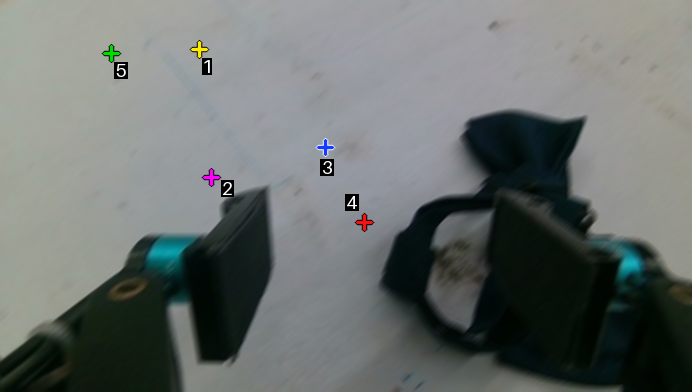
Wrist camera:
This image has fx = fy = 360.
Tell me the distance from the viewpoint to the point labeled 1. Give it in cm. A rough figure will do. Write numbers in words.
twenty-two centimetres
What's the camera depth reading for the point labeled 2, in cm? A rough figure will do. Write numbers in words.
eighteen centimetres
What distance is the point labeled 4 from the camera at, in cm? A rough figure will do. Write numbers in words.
sixteen centimetres
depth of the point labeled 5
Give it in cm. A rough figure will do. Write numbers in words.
twenty-two centimetres
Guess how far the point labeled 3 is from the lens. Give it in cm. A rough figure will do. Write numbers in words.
eighteen centimetres
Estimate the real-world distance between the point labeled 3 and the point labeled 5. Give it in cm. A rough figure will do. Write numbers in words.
sixteen centimetres
